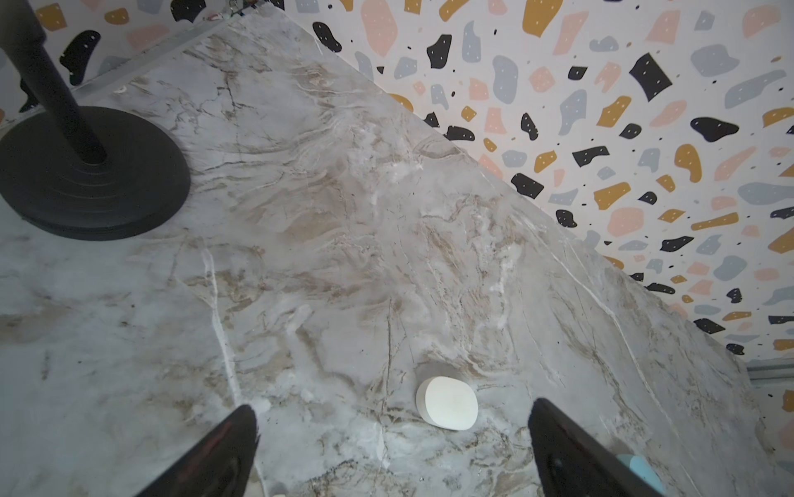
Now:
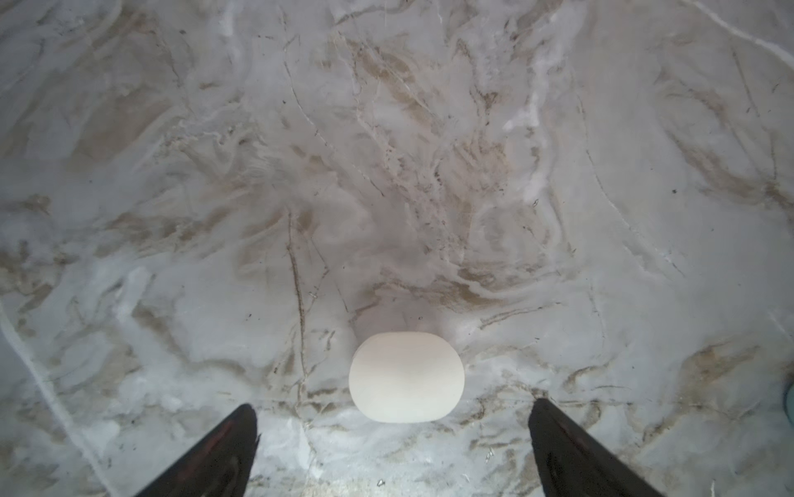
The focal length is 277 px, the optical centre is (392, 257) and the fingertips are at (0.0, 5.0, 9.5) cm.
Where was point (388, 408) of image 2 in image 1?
[445, 419]
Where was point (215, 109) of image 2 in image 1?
[362, 235]
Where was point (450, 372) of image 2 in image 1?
[472, 407]
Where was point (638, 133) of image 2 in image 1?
[542, 310]
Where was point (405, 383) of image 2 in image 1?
[453, 406]
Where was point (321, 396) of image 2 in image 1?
[394, 411]
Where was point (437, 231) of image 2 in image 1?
[459, 331]
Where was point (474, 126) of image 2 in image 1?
[477, 283]
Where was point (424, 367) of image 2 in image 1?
[462, 399]
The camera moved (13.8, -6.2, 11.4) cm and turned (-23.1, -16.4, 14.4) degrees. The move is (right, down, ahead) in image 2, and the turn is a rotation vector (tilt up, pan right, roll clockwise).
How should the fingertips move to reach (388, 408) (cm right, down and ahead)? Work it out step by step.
Same point in image 1: (445, 419)
Lens distortion: small
Corrected for the turn = (445, 419) rotated by (23.1, 16.4, -14.4) degrees = (547, 275)
Parallax in x = 547 - 388 = 159 px
Pixels from centre = 547 - 392 = 155 px
Depth = (focal length * move right - pixels from centre * move ahead) / parallax = (277 * 13.8 - 155 * 11.4) / 159 = (3822.6 - 1767) / 159 = 2055.6 / 159 = 12.9 cm
Right of the camera ≈ -0.2 cm
Down from the camera ≈ 6.5 cm
From the fingertips = (right, down, depth) - fingertips = (-0.2, 6.5, 12.9) - (0.0, 5.0, 9.5) = (-0.2, 1.5, 3.4) cm
Is that point where the fingertips would close? no
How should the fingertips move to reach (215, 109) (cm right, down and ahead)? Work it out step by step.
Same point in image 1: (362, 235)
Lens distortion: small
Corrected for the turn = (362, 235) rotated by (23.1, 16.4, -14.4) degrees = (423, 111)
Parallax in x = 423 - 215 = 208 px
Pixels from centre = 423 - 392 = 31 px
Depth = (focal length * move right - pixels from centre * move ahead) / parallax = (277 * 13.8 - 31 * 11.4) / 208 = (3822.6 - 353.4) / 208 = 3469.2 / 208 = 16.7 cm
Right of the camera ≈ -10.7 cm
Down from the camera ≈ -8.4 cm
From the fingertips = (right, down, depth) - fingertips = (-10.7, -8.4, 16.7) - (0.0, 5.0, 9.5) = (-10.7, -13.4, 7.2) cm
Is that point where the fingertips would close? no
